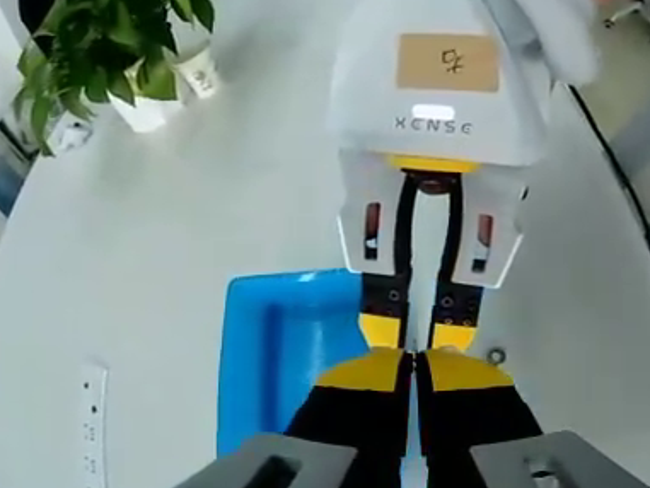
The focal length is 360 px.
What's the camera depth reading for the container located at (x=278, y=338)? Approximately 30.7 cm.
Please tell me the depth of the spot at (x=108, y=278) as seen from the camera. Approximately 41.7 cm.
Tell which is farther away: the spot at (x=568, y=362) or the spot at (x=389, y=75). The spot at (x=568, y=362).
